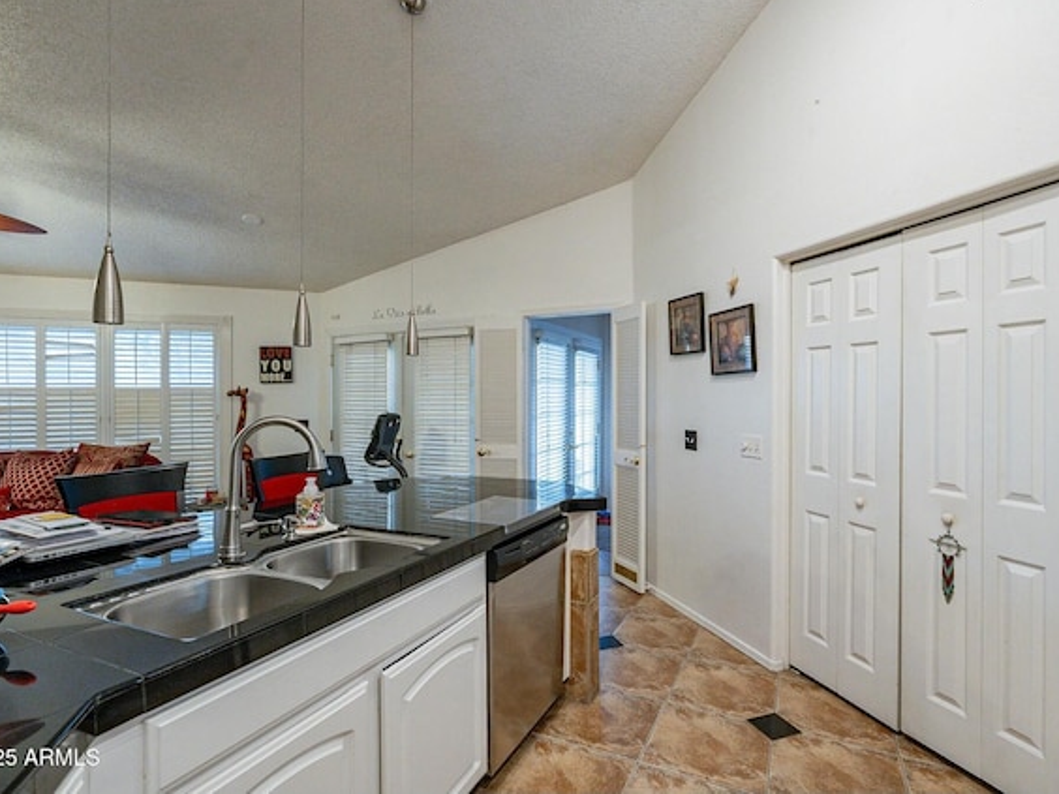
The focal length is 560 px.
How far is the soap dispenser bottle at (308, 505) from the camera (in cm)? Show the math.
Endpoints: (309, 475), (310, 528)
Physical size ~ 16.8 cm
Size in the image = sqrt((310 - 309)**2 + (528 - 475)**2) = 53 px
Distance = focal length * physical size / size in the image = 560 * 16.8 / 53 = 177.5 cm
